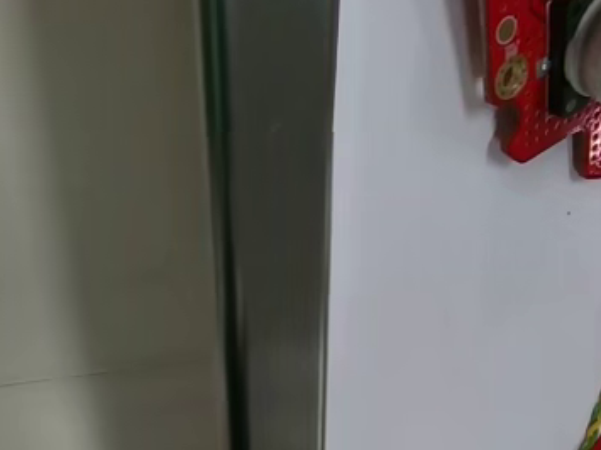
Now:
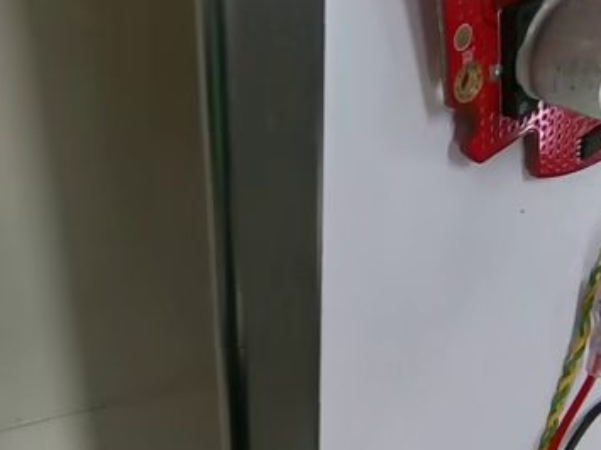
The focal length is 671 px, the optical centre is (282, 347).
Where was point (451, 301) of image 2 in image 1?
out of view
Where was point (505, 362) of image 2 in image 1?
out of view
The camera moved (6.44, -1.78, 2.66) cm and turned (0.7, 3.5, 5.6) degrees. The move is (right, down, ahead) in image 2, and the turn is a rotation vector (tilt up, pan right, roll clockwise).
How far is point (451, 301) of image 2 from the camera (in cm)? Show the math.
In image 1: out of view, so can't triangulate
Depth ≈ 16.1 cm
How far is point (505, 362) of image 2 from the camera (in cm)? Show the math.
In image 1: out of view, so can't triangulate
Depth ≈ 18.0 cm
